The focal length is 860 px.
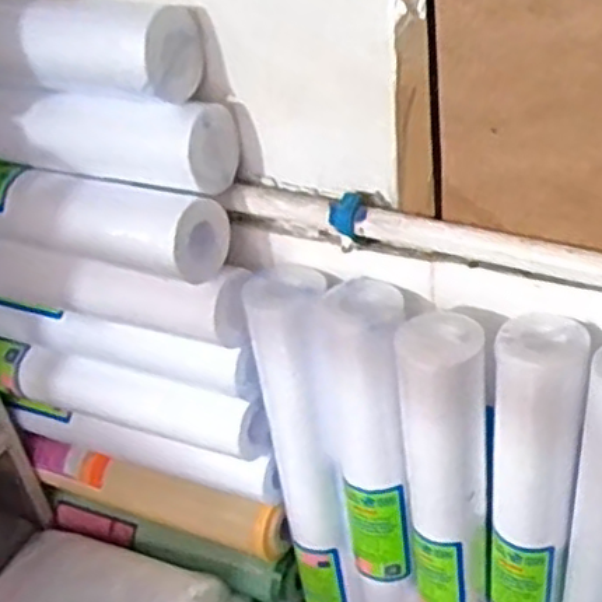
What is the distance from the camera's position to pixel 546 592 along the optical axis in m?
0.637

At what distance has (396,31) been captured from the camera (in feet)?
1.730

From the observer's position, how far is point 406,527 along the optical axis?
0.681 meters

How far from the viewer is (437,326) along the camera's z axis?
1.873 feet

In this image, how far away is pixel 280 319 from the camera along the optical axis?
628 millimetres

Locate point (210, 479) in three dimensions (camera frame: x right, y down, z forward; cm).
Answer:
(-8.7, 17.6, 85.8)

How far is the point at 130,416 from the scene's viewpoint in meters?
0.834

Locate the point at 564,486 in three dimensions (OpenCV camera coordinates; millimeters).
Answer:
(185, 130, 582)

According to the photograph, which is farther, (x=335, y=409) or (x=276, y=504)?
(x=276, y=504)

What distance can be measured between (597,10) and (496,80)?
7.1cm

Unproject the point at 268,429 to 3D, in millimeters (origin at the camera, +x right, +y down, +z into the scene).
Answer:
(-26, 107, 721)

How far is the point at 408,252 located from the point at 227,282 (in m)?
0.134

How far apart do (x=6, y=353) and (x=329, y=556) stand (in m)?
0.350

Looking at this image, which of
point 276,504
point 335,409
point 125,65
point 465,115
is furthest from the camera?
point 276,504

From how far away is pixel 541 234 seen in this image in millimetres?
552

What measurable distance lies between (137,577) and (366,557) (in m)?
0.239

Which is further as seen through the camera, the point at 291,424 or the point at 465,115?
the point at 291,424

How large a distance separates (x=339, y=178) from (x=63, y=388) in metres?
0.355

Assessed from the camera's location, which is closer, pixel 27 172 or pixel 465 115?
pixel 465 115

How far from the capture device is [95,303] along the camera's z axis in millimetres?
742

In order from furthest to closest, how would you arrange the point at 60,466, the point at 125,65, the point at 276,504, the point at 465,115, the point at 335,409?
the point at 60,466 > the point at 276,504 > the point at 335,409 > the point at 125,65 > the point at 465,115

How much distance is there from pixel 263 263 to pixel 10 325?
0.262 meters

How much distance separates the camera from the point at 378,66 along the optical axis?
0.550 meters
